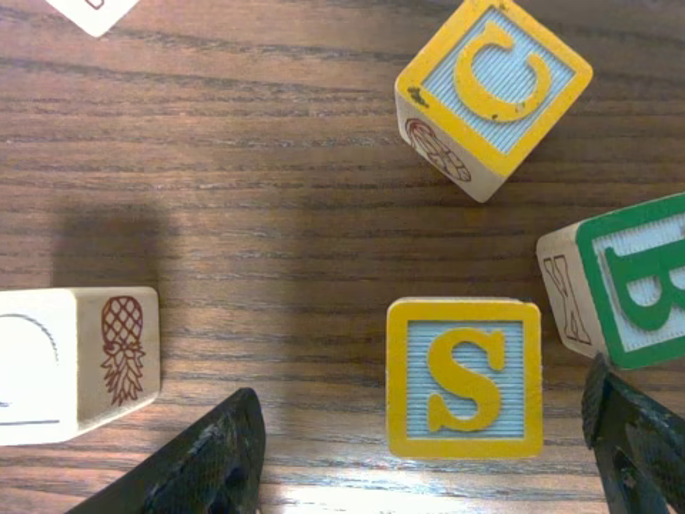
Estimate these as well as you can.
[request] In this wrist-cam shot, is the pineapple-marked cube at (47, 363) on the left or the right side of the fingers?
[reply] Left
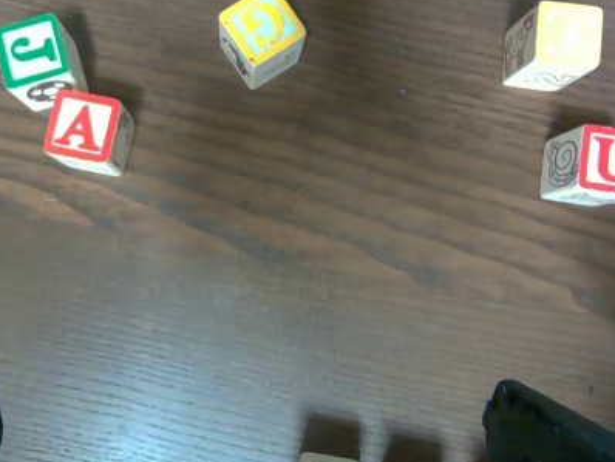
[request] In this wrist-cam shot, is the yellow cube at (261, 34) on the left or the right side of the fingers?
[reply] Right
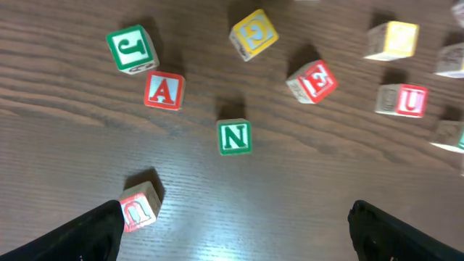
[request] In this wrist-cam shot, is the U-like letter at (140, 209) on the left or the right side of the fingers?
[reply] Left
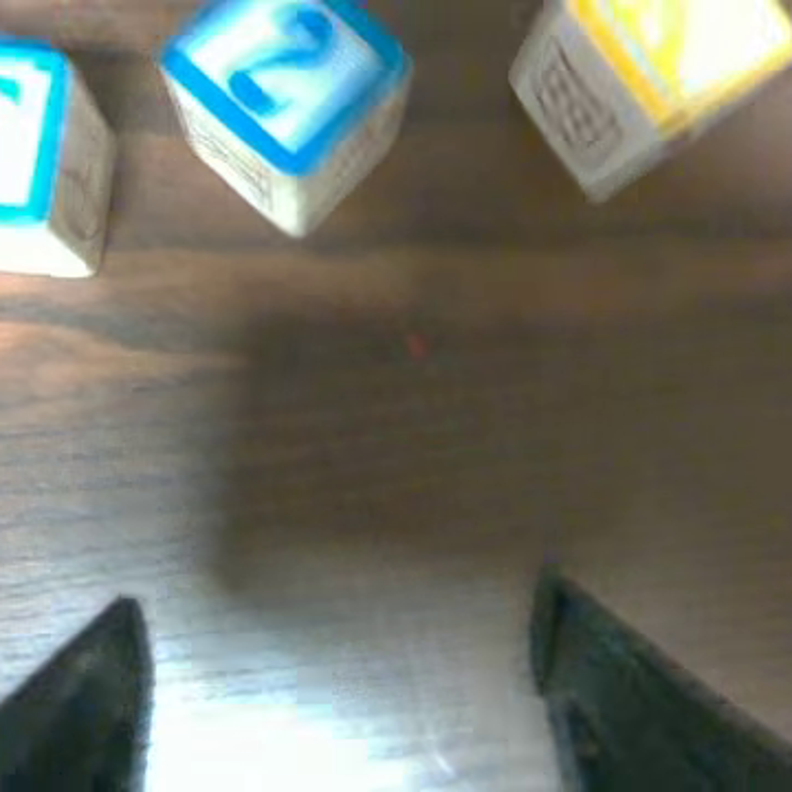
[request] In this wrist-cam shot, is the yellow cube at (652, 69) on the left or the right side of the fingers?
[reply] Right
